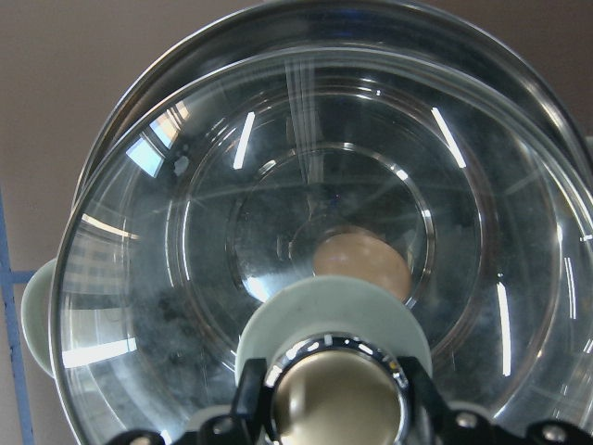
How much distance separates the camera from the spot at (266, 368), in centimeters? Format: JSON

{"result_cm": 14.6}

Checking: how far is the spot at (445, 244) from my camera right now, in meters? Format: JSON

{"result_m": 0.249}

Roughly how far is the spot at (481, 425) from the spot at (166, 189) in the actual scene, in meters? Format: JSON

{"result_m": 0.178}

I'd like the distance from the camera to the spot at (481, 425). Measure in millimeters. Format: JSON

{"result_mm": 106}

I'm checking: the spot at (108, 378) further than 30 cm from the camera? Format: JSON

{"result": false}

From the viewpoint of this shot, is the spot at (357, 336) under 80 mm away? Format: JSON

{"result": false}

